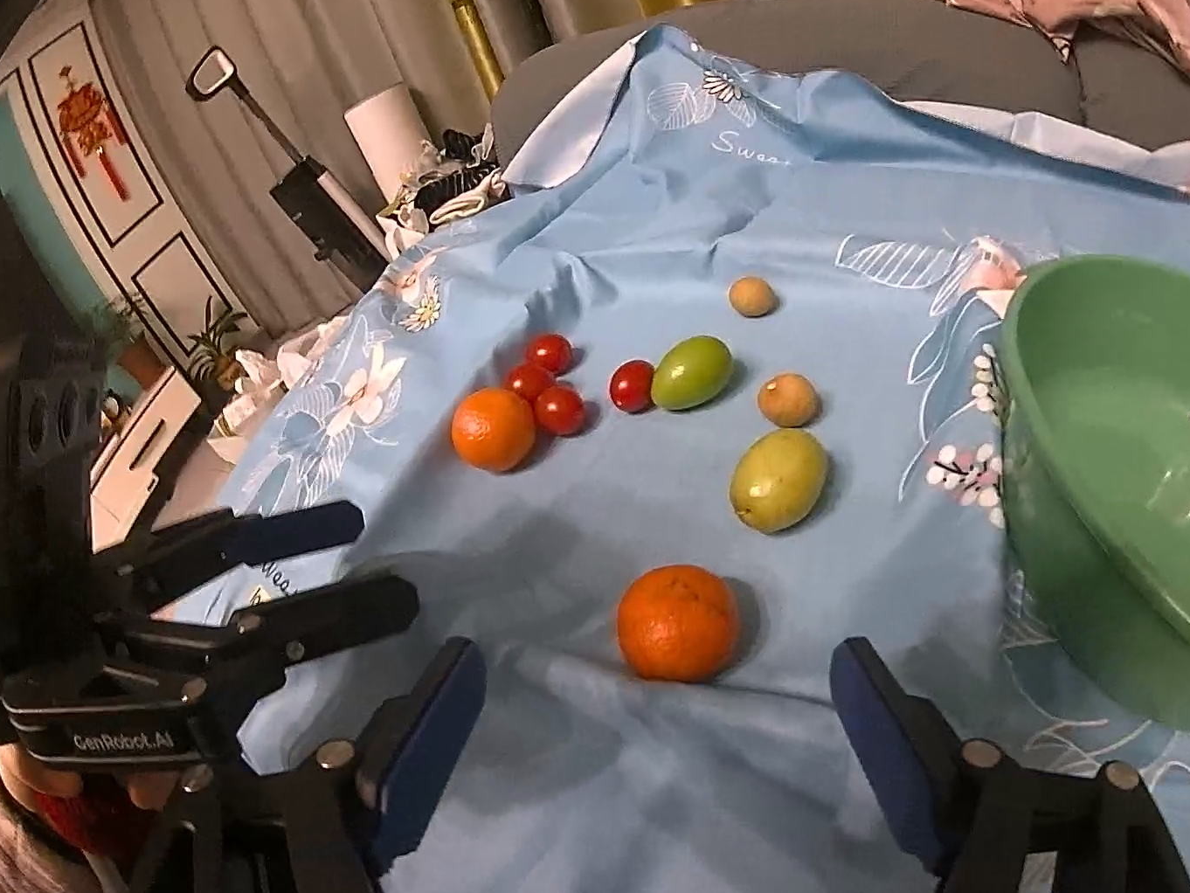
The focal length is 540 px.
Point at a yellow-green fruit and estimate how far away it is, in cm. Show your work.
Position in the image: (781, 474)
Opposite edges: (753, 527), (805, 431)
Span in the image = sqrt((805 - 753)**2 + (527 - 431)**2) = 109 px
Physical span ~ 4.4 cm
Depth = focal length * physical span / span in the image = 540 * 4.4 / 109 = 21.8 cm
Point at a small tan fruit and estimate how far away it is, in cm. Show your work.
Position in the image: (785, 399)
Opposite edges: (768, 380), (809, 421)
Span in the image = sqrt((809 - 768)**2 + (421 - 380)**2) = 58 px
Physical span ~ 2.7 cm
Depth = focal length * physical span / span in the image = 540 * 2.7 / 58 = 25.1 cm
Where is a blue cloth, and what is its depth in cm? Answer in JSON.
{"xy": [679, 873], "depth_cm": 14.2}
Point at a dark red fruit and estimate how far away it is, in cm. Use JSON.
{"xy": [630, 388], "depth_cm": 27.6}
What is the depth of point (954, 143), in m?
0.40
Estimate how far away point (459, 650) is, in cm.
10.0
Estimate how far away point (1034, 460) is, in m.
0.13
